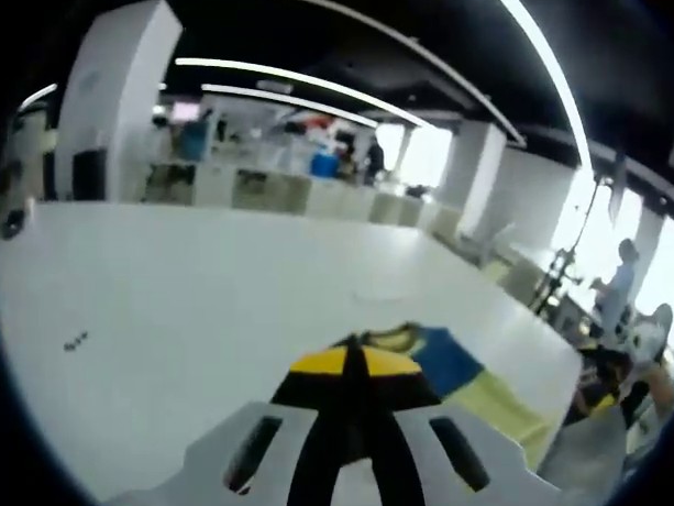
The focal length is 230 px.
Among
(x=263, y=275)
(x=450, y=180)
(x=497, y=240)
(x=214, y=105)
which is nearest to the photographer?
(x=263, y=275)

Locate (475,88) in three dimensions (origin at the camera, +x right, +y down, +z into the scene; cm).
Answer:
(208.7, -254.8, 246.2)

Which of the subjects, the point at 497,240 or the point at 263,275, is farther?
the point at 497,240

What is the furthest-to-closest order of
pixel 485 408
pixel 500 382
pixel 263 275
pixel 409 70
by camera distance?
pixel 409 70 > pixel 263 275 > pixel 500 382 > pixel 485 408

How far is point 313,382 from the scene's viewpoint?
8.0 centimetres

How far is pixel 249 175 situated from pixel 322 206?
9.153 feet

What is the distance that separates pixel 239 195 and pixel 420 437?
14.246 feet

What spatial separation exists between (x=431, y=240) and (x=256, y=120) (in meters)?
6.212

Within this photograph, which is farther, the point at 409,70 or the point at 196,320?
the point at 409,70

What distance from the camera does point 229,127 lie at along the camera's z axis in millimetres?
5256

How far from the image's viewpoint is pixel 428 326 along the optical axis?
53.6 cm

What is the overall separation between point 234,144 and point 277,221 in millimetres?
4937

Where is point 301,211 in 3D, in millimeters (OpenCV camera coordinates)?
(-391, -454, 2546)

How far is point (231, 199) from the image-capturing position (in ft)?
7.060

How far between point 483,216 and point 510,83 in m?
3.137

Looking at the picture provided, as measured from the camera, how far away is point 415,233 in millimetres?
1274

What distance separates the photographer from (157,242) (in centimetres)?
53.3

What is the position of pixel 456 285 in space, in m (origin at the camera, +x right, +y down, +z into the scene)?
(0.445, 0.123, 0.786)

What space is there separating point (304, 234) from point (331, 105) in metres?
6.274

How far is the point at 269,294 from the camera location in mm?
506

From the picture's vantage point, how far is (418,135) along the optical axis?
517.5 cm

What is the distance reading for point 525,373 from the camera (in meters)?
0.396

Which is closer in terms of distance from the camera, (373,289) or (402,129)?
(373,289)
